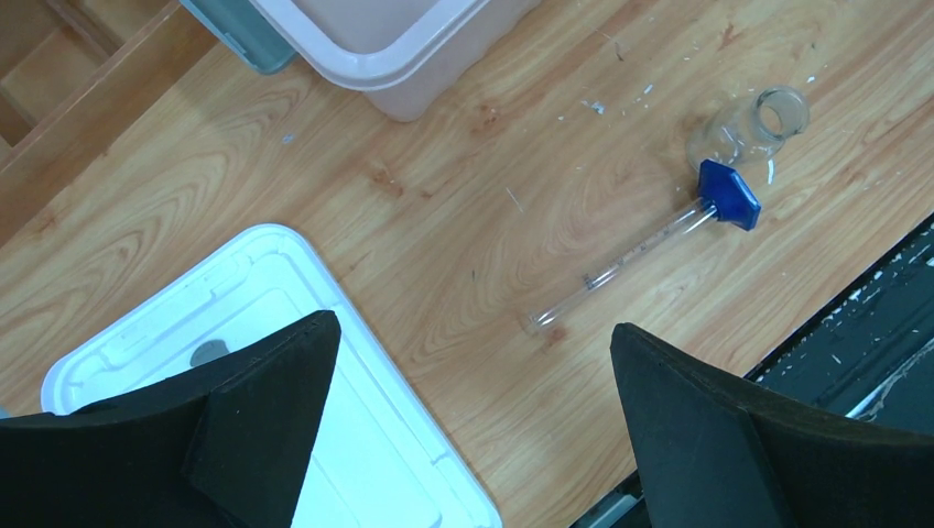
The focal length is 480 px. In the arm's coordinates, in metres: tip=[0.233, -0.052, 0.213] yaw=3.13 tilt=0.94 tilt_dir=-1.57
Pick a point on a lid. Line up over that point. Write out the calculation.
Lid: pixel (387, 479)
Where the gripper would land: (479, 311)
Offset right in the picture ≈ -0.066 m
Offset up in the picture ≈ -0.123 m
Picture right, in the arm's axes = (cos(yaw), sin(yaw)) = (cos(3.13), sin(3.13)) = (-1.000, 0.012)
Picture up, in the arm's axes = (-sin(yaw), cos(yaw)) = (-0.012, -1.000)
Move = offset right * picture right + offset up * picture up = -0.066 * (-1.000, 0.012) + (-0.123) * (-0.012, -1.000) = (0.067, 0.122) m
Target = tip + move = (0.233, -0.052) + (0.067, 0.122) = (0.300, 0.070) m
Length of the move = sqrt(0.067^2 + 0.122^2) = 0.139 m
Already lined up (within 0.02 m)? 0.139 >= 0.02, so no
